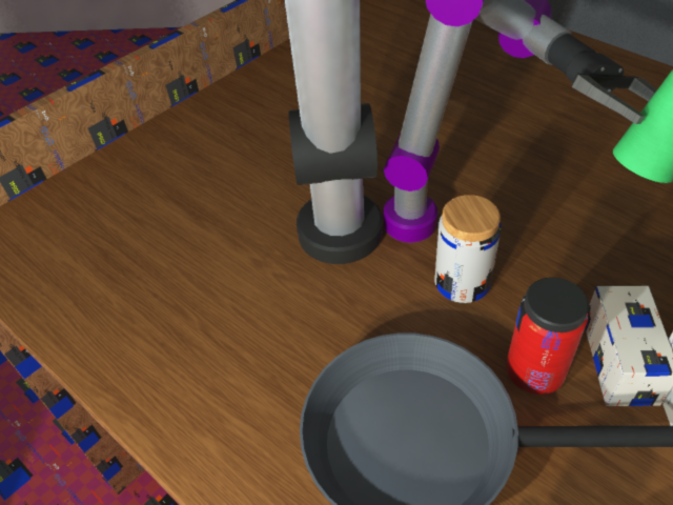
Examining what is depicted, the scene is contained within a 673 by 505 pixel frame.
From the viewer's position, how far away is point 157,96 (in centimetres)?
117.7

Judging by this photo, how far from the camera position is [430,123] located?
79.8 centimetres

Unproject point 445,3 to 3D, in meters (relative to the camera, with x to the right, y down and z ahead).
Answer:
(0.114, -0.259, 0.664)

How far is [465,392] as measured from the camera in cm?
77.0

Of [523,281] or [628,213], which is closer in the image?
[523,281]

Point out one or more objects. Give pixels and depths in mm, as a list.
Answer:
- cup (668, 126): 669 mm
- pan (428, 426): 745 mm
- box (630, 346): 717 mm
- jar (467, 247): 778 mm

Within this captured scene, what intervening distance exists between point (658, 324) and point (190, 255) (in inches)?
25.11

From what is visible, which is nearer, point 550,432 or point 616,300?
point 550,432

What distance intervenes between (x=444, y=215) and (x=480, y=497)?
327mm

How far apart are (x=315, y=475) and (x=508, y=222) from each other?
1.601ft

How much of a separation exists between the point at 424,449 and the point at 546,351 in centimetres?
17.7

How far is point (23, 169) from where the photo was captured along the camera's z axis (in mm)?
1054

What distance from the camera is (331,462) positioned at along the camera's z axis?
2.379 feet

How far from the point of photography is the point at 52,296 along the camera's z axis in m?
0.922

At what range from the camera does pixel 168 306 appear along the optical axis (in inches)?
35.27

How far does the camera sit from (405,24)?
1371 mm

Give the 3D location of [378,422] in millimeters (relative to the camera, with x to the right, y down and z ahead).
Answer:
(49, 200, 753)

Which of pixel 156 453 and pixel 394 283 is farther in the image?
pixel 394 283
